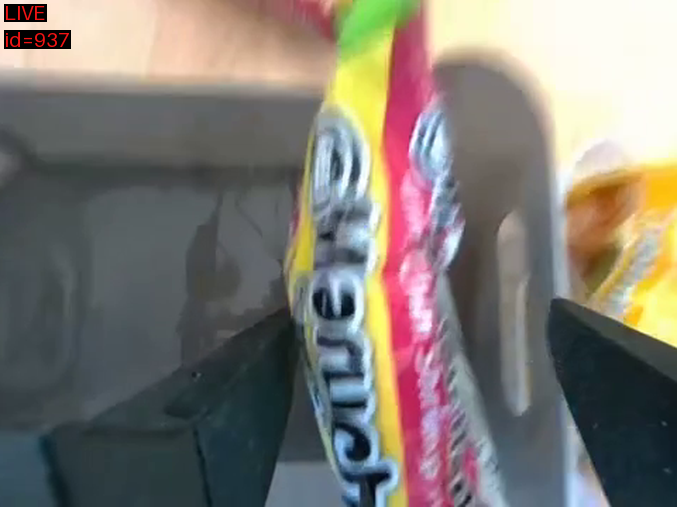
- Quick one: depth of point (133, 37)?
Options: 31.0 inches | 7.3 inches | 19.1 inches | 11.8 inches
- 7.3 inches
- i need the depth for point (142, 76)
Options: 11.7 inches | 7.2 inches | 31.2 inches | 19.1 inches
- 7.2 inches
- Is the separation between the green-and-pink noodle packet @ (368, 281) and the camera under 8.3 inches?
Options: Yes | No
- Yes
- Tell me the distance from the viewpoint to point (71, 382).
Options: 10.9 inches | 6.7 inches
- 6.7 inches
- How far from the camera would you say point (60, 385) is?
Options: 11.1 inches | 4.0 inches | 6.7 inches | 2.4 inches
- 6.7 inches
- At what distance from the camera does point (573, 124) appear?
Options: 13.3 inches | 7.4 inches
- 7.4 inches
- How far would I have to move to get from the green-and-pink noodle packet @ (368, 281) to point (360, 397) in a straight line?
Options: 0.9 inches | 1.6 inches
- 0.9 inches
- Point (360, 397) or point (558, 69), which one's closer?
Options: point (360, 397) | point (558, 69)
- point (360, 397)
